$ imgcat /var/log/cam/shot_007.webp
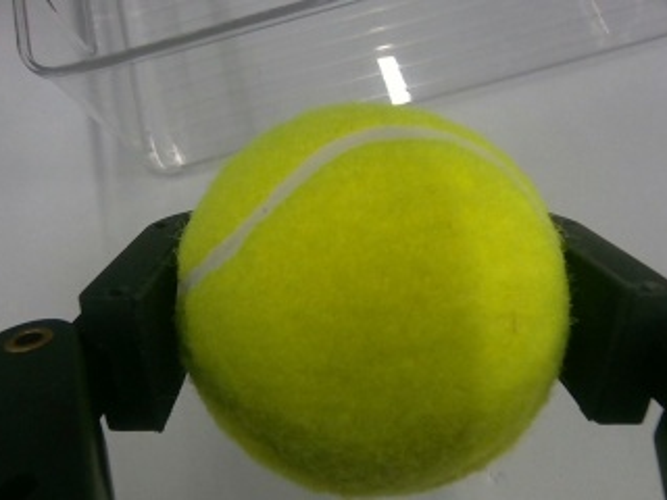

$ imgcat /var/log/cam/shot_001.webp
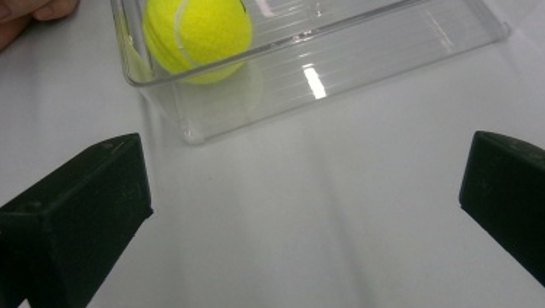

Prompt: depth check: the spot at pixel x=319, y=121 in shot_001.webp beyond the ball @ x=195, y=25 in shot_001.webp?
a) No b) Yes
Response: b

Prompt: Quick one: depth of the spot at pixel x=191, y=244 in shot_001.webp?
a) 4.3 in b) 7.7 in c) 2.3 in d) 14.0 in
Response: b

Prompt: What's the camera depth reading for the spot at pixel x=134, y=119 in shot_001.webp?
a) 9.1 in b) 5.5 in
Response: a

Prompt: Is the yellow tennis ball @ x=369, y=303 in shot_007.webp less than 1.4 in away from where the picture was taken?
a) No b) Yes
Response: a

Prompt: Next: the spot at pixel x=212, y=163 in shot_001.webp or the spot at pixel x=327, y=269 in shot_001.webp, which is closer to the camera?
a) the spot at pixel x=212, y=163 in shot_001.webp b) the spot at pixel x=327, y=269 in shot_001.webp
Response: b

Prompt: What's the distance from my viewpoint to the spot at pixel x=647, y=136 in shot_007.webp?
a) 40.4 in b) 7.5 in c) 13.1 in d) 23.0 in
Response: b

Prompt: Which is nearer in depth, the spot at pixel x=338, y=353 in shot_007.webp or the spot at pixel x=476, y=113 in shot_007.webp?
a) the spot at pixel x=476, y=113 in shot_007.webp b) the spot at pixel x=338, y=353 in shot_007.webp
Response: b

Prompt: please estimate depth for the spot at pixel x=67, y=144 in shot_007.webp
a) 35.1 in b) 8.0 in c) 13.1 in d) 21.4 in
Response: b

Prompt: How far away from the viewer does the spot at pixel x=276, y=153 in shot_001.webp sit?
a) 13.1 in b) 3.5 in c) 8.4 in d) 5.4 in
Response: c

